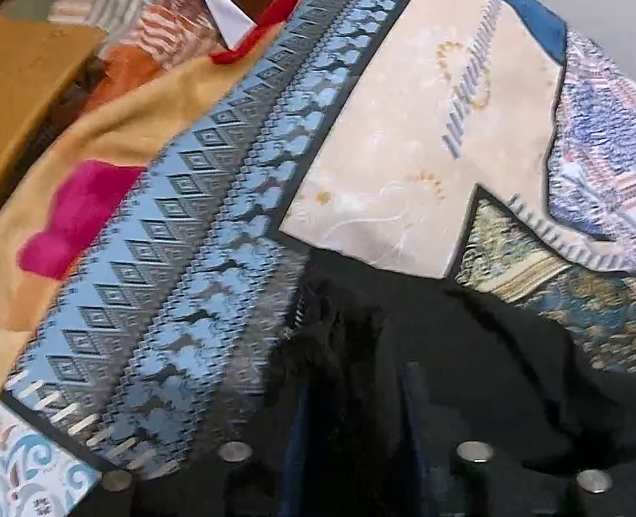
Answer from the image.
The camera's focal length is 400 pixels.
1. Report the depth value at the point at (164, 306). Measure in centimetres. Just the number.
17.3
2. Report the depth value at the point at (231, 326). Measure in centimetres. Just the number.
17.6
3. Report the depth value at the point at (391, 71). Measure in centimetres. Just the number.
21.0
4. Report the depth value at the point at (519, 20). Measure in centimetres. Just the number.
28.5
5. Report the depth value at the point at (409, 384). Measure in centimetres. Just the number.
9.8
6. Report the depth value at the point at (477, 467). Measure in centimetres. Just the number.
6.6
